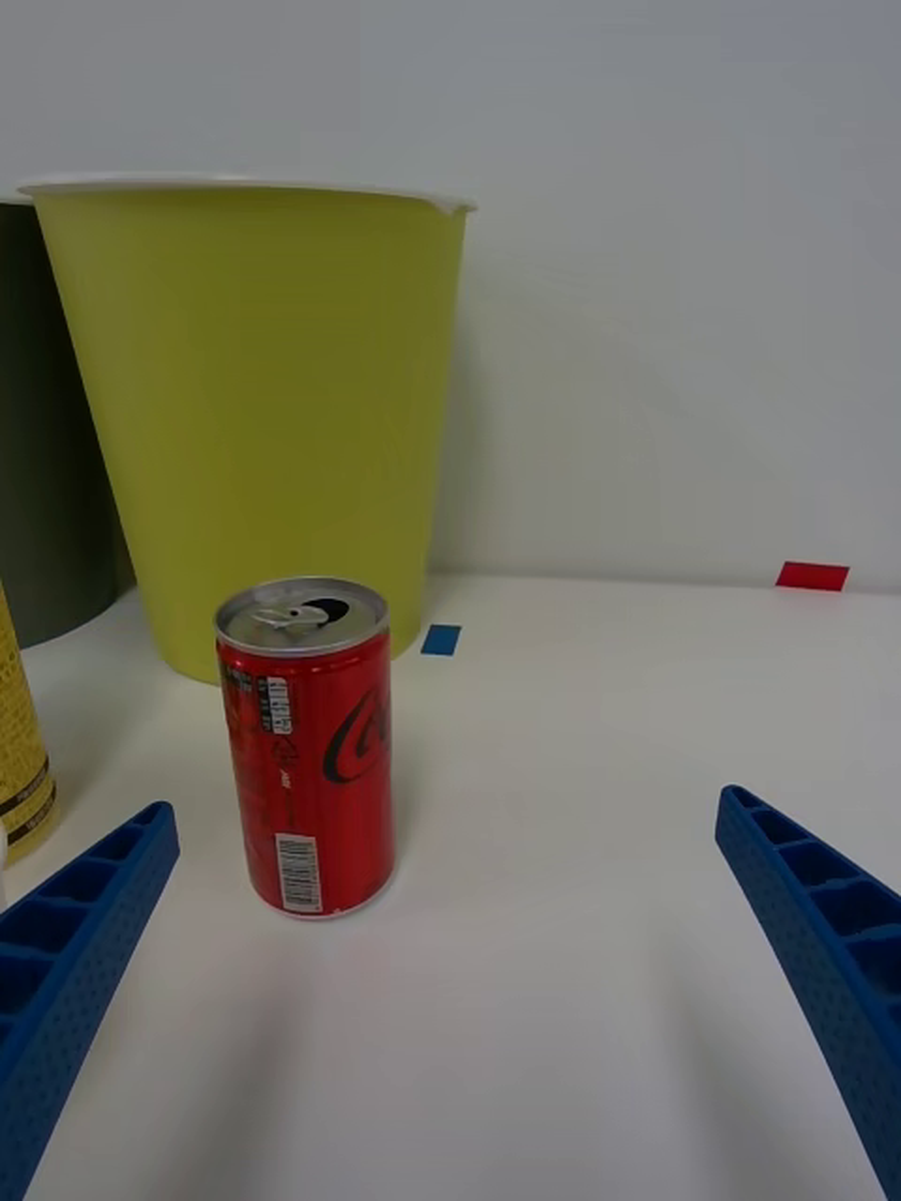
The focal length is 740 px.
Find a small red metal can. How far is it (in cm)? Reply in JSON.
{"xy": [306, 744], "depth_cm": 21.2}
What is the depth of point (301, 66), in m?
0.404
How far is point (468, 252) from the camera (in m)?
0.438
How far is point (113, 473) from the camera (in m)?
0.353
